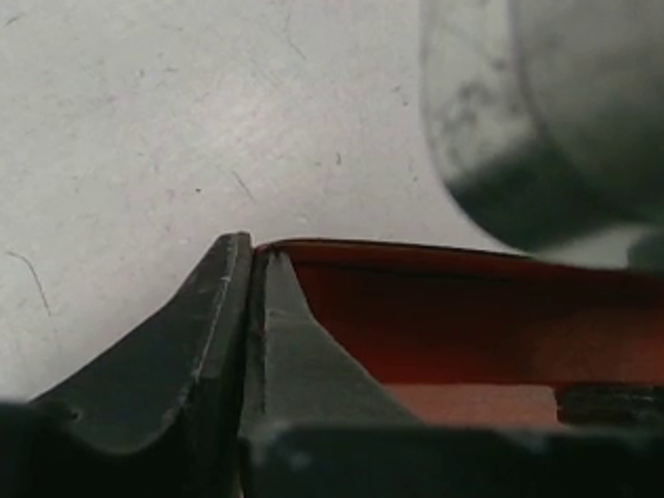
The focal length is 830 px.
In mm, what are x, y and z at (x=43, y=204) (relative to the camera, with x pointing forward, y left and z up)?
(224, 80, 12)

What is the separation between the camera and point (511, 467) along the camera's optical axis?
0.034 metres

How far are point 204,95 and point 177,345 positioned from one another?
0.171 m

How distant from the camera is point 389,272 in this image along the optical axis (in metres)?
0.164

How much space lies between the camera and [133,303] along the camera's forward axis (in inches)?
9.05

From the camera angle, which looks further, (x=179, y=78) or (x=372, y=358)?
(x=179, y=78)

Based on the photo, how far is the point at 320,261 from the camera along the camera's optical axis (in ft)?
0.520

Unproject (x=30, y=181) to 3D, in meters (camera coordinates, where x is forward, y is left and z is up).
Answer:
(0.224, 0.084, 0.019)

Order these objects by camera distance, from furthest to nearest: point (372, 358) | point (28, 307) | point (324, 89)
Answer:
1. point (324, 89)
2. point (28, 307)
3. point (372, 358)

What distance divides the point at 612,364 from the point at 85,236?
13.9cm

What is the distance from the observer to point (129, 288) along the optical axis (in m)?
0.230

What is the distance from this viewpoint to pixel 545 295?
178 millimetres

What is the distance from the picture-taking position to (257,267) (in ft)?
0.420

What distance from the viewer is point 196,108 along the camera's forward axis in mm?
252

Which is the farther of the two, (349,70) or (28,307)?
(349,70)

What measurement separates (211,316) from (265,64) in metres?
0.176

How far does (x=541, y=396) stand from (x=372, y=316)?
4.6 cm

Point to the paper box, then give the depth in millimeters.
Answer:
[515, 320], 174 millimeters
